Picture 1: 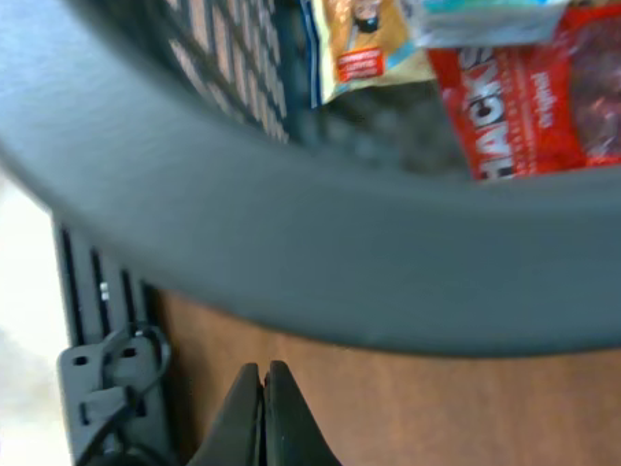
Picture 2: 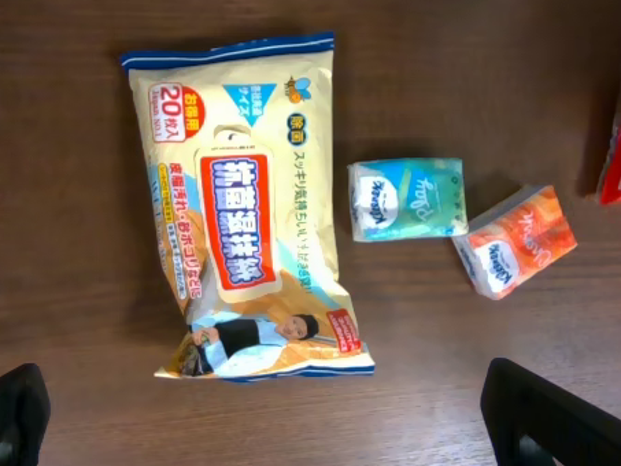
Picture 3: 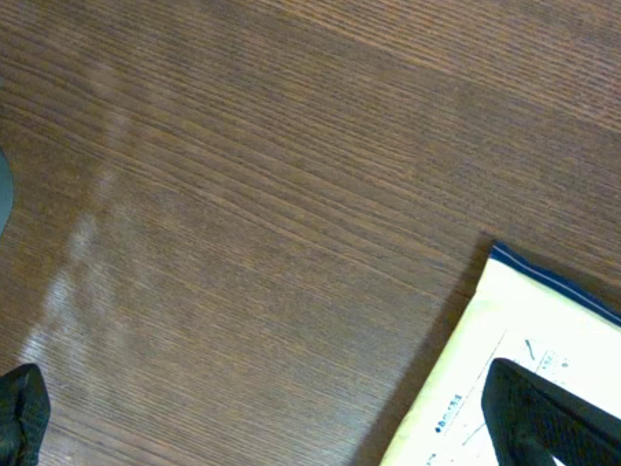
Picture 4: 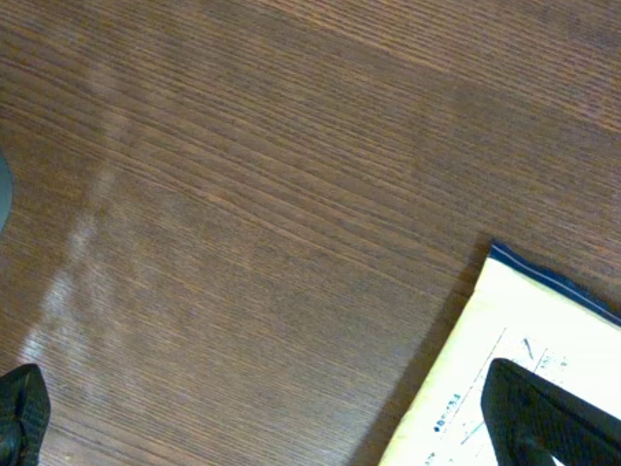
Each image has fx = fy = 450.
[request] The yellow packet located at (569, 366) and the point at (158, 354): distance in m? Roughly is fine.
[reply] 0.20 m
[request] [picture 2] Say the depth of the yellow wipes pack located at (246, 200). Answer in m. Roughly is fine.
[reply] 0.28 m
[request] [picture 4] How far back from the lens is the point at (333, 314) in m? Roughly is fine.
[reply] 0.24 m
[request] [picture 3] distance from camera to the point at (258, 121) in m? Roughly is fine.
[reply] 0.23 m
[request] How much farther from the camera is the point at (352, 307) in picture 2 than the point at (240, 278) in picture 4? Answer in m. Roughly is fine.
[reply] 0.06 m
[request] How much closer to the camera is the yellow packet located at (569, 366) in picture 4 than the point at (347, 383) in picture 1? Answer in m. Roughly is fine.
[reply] 0.10 m
